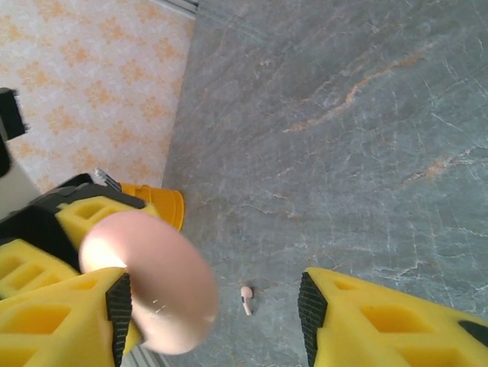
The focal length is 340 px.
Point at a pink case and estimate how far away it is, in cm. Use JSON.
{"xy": [154, 280], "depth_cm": 9.3}
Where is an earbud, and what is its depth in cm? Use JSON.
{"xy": [246, 300], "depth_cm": 40.7}
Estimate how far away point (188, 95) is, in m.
0.69
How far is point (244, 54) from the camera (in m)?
0.53
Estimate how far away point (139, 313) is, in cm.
9.8
